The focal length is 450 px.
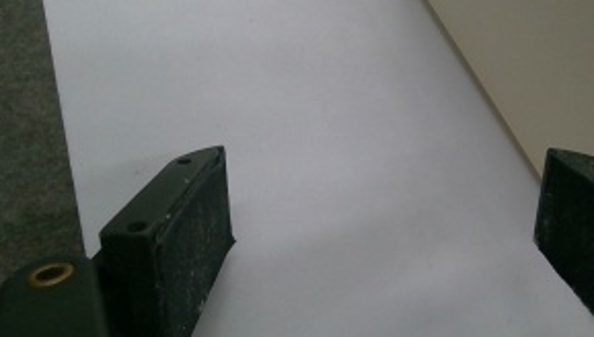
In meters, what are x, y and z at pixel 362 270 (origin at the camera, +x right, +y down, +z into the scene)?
(0.016, 0.025, 0.108)

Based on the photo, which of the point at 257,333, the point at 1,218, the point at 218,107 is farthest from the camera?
the point at 1,218

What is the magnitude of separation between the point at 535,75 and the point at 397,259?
3.07 inches

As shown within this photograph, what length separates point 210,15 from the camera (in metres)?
0.16

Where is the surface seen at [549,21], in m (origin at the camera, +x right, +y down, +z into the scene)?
(0.077, -0.045, 0.128)

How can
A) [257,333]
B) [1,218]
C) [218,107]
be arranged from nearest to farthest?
[257,333] → [218,107] → [1,218]

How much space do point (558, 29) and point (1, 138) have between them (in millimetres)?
943

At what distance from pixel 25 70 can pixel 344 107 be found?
0.97 meters

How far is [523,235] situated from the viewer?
0.13 m

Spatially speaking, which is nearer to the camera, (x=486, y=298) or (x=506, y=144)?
(x=486, y=298)

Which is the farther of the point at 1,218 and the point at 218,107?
the point at 1,218

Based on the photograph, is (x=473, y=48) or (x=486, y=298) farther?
(x=473, y=48)

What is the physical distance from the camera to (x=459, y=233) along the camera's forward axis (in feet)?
0.41

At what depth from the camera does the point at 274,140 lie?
0.421ft

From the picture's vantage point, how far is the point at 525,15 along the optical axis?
0.446 feet

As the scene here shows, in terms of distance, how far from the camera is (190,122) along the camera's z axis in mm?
124

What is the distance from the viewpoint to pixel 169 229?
0.07 metres

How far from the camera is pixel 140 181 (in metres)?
0.10

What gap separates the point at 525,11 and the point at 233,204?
0.357 feet

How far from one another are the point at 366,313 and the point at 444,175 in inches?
2.50

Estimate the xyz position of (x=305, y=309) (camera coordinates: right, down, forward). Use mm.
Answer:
(2, 31, 99)

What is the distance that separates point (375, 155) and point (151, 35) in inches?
3.09

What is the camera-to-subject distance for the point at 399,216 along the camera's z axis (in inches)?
4.84
